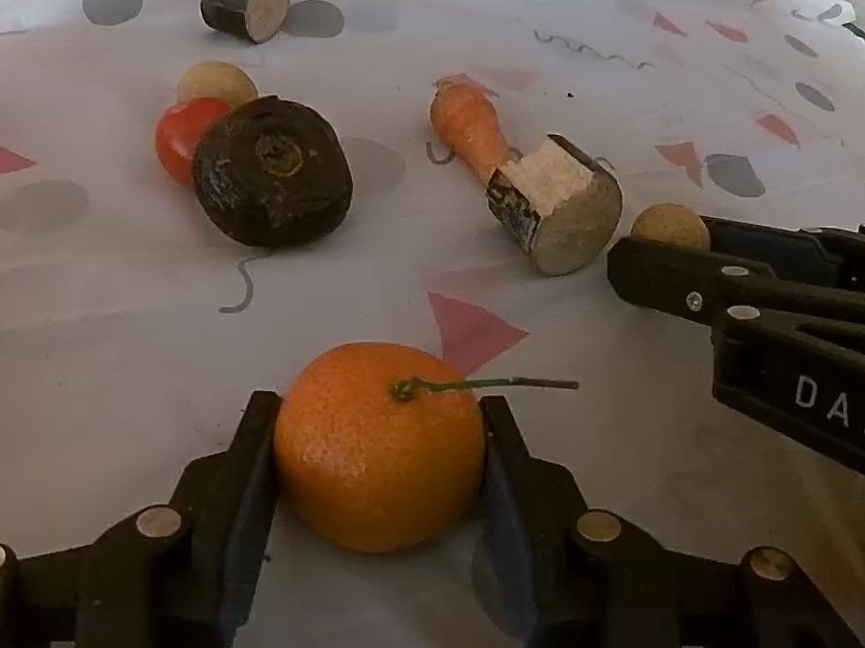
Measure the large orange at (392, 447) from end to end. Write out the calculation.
True size ≈ 3.7 cm
Edges: (274, 447), (484, 447)
Size in pixels = 484 - 274 = 210 px
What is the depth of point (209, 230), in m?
0.161
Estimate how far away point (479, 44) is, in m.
0.261
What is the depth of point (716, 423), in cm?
12.7
